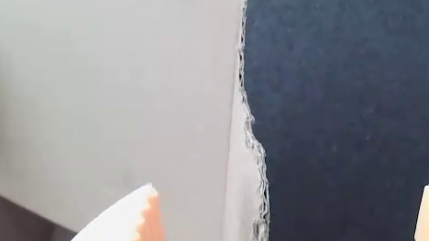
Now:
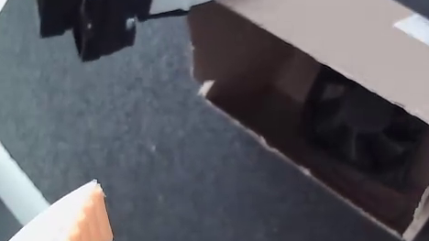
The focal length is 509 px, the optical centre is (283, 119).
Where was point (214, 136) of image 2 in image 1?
out of view
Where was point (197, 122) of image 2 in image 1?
out of view
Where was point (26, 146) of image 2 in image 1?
out of view
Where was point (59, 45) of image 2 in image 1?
out of view
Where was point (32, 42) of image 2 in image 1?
out of view
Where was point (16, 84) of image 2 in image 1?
out of view
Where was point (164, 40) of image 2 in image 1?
out of view
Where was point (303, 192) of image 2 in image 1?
out of view
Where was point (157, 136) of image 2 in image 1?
out of view
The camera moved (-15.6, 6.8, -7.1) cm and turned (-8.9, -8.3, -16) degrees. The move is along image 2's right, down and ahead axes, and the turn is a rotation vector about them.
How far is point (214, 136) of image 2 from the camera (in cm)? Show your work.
Same point in image 1: out of view, so can't triangulate
Estimated depth ≈ 43.3 cm
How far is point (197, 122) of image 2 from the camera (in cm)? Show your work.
Same point in image 1: out of view, so can't triangulate
Estimated depth ≈ 44.0 cm
